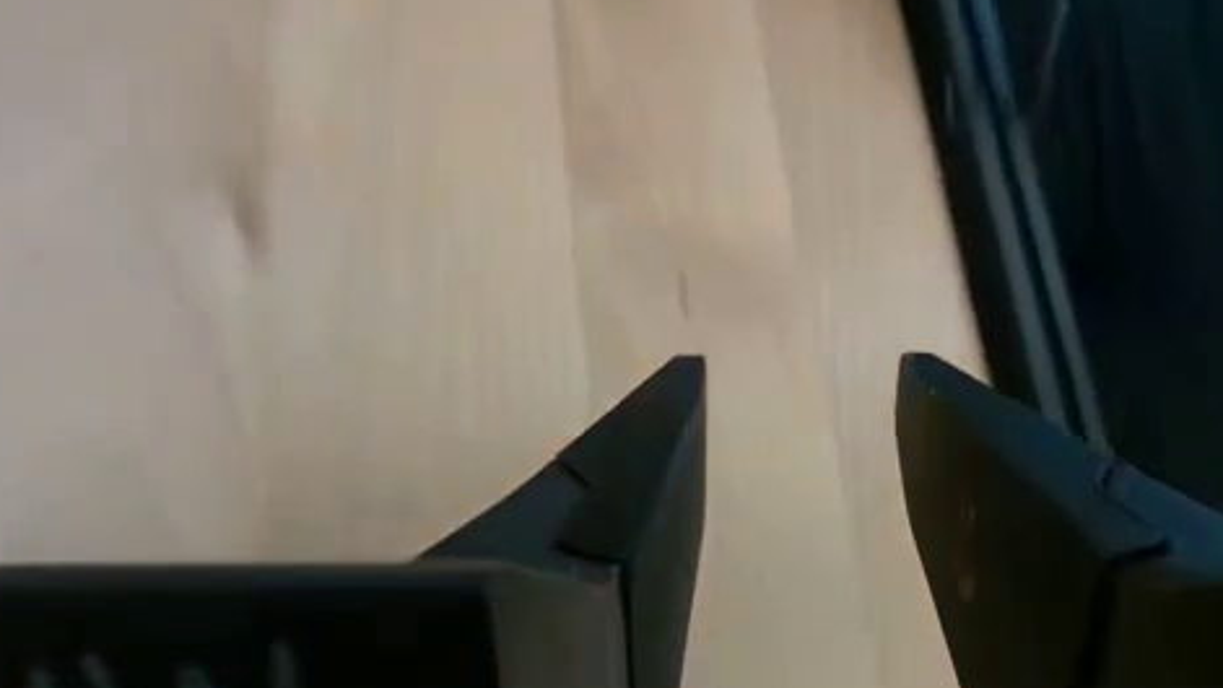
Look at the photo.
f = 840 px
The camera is 13 cm above the work surface.
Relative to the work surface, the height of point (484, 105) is 0 cm.
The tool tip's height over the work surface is 4 cm.
